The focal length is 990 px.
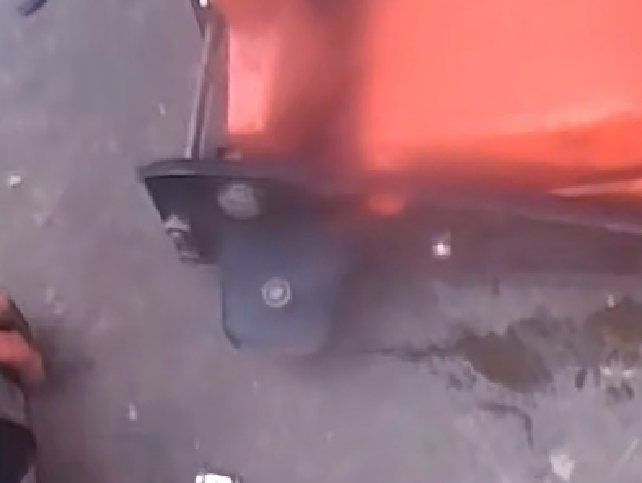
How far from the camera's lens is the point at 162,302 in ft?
2.347

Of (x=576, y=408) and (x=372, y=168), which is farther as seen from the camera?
(x=576, y=408)

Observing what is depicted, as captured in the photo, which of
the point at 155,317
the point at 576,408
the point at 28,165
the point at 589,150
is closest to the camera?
the point at 589,150

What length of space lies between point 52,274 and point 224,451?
185 mm

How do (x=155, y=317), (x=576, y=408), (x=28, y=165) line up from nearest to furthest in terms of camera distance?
(x=576, y=408), (x=155, y=317), (x=28, y=165)

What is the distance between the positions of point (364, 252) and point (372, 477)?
148mm

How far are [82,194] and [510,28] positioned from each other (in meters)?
0.357

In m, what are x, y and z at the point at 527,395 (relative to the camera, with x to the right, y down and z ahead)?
(0.137, 0.102, 0.648)

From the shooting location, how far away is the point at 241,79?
57.8 centimetres

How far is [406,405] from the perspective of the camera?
64.9cm

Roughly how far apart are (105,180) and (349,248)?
0.250 m

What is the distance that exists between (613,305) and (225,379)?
273 millimetres

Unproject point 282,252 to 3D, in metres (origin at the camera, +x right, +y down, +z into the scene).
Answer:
(-0.023, 0.006, 0.596)

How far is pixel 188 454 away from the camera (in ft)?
2.170

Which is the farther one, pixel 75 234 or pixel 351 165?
pixel 75 234

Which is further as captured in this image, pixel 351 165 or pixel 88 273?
pixel 88 273

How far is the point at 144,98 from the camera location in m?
0.848

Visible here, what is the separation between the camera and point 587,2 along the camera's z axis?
55.3 cm

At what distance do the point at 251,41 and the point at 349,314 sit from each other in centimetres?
20.0

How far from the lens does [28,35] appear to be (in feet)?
2.785

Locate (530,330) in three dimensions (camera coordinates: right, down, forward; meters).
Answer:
(0.141, 0.060, 0.660)

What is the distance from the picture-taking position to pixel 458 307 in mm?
664

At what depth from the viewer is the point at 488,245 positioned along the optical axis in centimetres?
62.4
